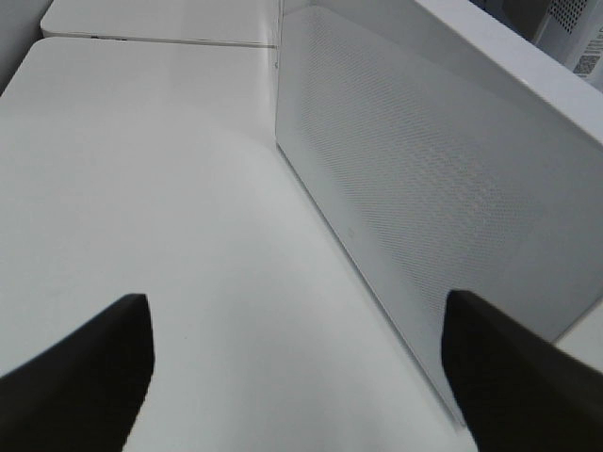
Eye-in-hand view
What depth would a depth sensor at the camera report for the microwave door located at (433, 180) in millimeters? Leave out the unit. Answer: 286
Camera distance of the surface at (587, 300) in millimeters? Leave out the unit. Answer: 209
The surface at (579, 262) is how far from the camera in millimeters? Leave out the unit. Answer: 208
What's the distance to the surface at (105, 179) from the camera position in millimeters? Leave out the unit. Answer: 481
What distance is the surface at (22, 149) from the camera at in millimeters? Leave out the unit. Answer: 504
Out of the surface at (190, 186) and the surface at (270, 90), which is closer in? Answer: surface at (190, 186)
